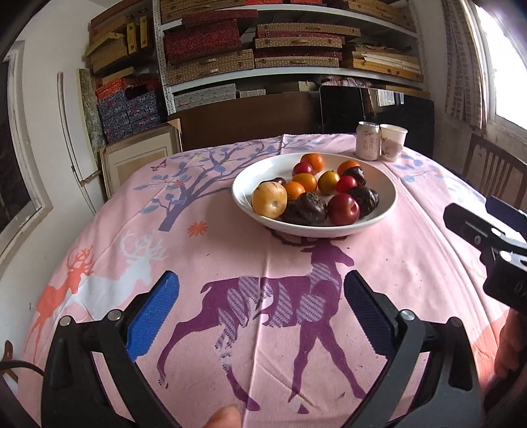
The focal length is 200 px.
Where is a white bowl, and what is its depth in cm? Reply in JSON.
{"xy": [280, 165], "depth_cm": 39.2}
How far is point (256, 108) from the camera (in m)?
1.085
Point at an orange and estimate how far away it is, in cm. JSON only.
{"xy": [308, 180], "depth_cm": 29.2}
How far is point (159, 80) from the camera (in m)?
0.963
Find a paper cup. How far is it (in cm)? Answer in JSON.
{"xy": [392, 136], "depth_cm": 37.8}
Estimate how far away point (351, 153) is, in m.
0.480
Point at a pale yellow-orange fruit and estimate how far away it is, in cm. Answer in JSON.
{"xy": [269, 197], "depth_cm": 22.6}
